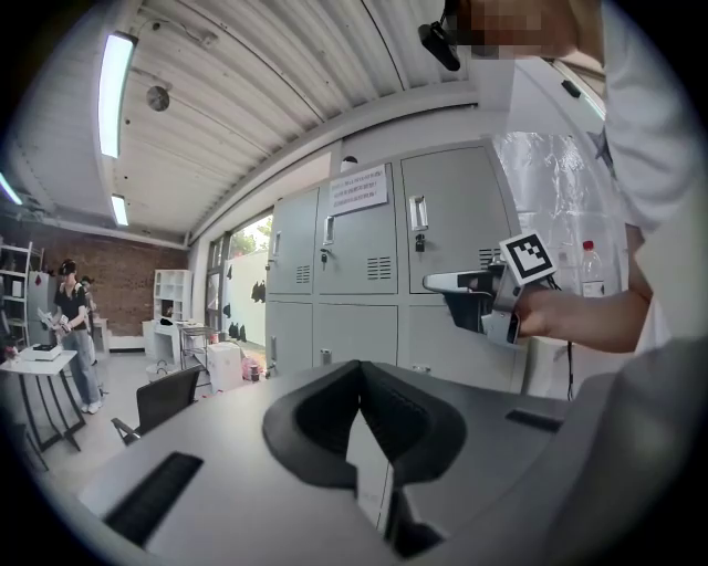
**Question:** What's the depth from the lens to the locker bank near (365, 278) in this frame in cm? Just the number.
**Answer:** 47.1

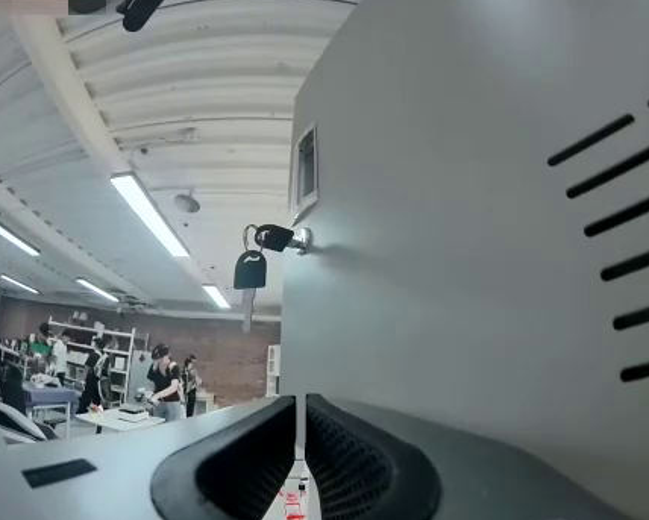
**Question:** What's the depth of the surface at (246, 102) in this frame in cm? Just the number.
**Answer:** 125.6

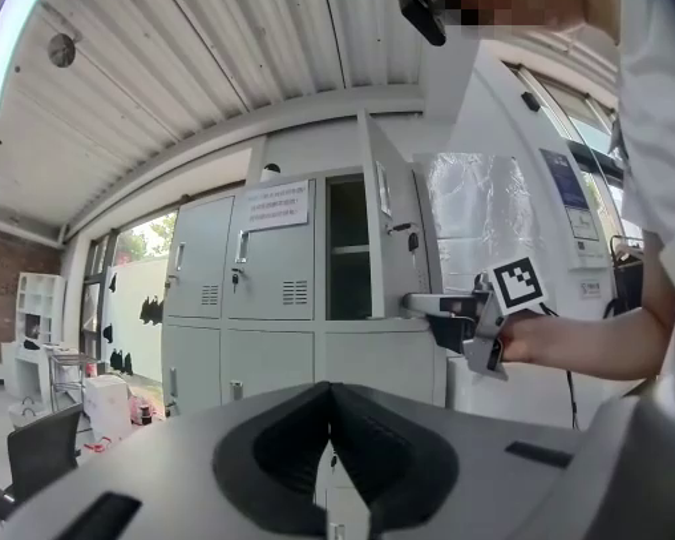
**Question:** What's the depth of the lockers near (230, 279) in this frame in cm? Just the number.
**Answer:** 55.1

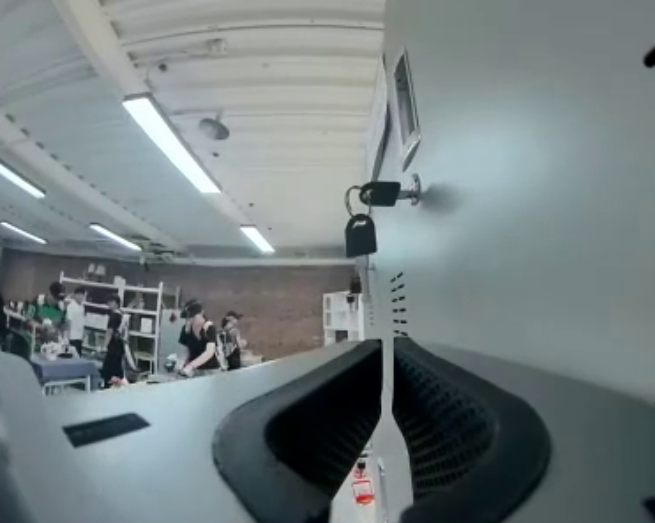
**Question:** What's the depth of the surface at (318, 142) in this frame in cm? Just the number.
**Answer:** 218.4

